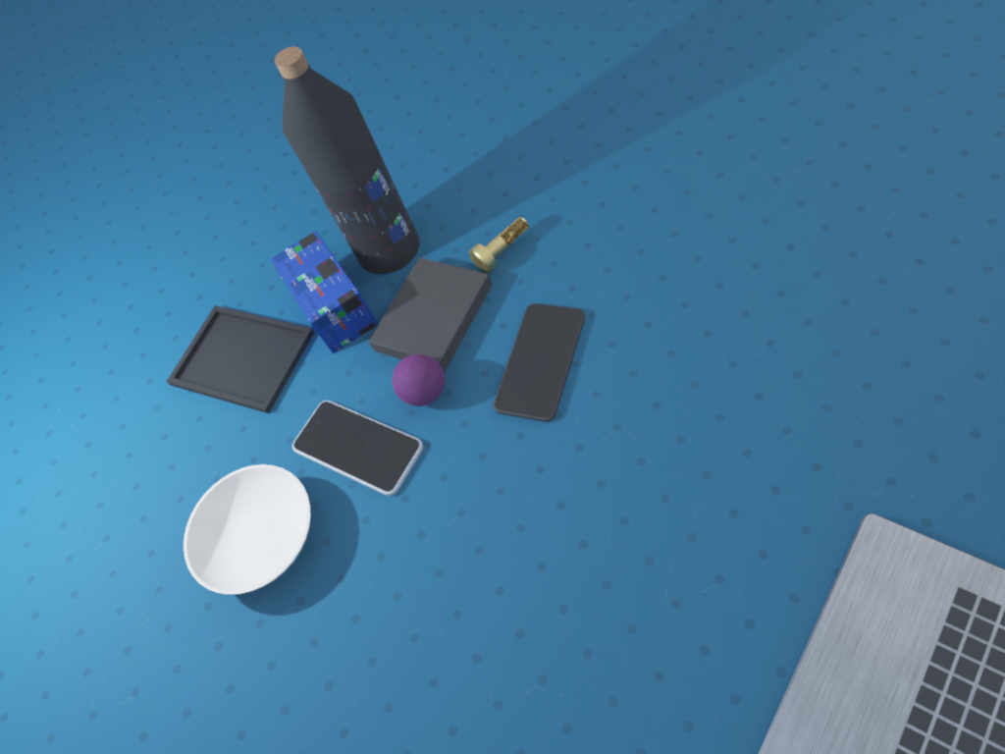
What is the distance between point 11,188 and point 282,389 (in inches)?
28.70

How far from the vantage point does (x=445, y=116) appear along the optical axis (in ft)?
3.975

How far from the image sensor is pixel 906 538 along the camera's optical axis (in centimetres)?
75.0

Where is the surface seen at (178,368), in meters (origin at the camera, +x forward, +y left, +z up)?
(1.057, 0.423, 0.011)

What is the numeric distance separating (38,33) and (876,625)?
1777mm

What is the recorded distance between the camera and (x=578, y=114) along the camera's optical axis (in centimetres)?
115.1

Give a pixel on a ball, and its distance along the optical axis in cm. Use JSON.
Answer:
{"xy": [418, 380], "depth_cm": 90.9}

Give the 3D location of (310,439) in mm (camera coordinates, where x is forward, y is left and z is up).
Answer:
(957, 227, -74)

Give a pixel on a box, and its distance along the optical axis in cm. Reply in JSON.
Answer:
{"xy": [324, 292], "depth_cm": 98.8}

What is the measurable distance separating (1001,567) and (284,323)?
0.837m

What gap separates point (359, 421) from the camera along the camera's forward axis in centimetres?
95.4

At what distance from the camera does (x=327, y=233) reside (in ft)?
3.738

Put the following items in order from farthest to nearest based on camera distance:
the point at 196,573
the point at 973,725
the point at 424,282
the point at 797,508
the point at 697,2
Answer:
the point at 697,2 > the point at 424,282 > the point at 196,573 > the point at 797,508 > the point at 973,725

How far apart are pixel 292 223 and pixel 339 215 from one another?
0.207 meters

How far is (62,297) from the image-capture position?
119.1cm

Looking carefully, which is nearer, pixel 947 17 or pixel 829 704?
pixel 829 704

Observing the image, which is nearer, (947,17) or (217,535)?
(217,535)

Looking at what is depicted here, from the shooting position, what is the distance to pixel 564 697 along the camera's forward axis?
756mm

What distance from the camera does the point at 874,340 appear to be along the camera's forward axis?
87.2cm
